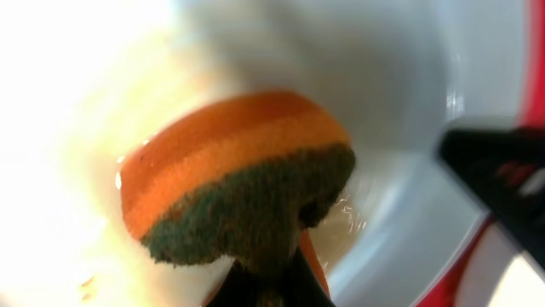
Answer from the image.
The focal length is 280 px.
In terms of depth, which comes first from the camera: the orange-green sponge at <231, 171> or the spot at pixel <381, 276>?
The closer one is the orange-green sponge at <231, 171>.

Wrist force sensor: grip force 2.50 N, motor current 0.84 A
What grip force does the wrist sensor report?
2.50 N

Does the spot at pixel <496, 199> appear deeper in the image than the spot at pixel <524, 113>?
no

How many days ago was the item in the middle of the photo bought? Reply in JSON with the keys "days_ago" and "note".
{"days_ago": null, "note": "The photo can't show when it was bought."}

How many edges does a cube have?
A cube has 12 edges.

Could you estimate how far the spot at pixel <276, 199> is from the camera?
Approximately 7.2 centimetres.

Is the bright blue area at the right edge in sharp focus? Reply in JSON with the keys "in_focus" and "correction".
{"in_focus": false, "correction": "The area at the right edge is red, not blue, and it is blurry."}

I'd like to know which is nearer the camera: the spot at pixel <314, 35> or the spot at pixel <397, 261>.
The spot at pixel <314, 35> is nearer.

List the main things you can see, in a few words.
Pinched sponge, pale dish, dark gripper parts

